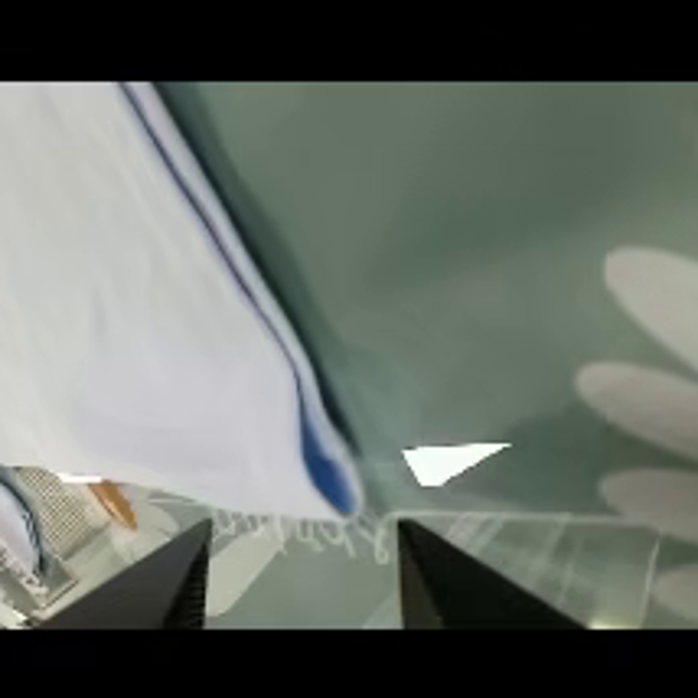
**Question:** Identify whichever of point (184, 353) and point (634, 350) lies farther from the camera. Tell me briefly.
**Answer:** Point (184, 353) is deeper.

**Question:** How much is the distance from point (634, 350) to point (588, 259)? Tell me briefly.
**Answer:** Around 1.7cm.

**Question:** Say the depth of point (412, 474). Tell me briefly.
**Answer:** Close to 17.9cm.

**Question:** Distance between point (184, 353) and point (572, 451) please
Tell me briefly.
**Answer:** About 11.3cm apart.

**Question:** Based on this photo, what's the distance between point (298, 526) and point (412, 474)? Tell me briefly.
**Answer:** The distance is about 7.1cm.

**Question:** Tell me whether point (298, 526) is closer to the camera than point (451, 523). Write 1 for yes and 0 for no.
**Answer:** 0

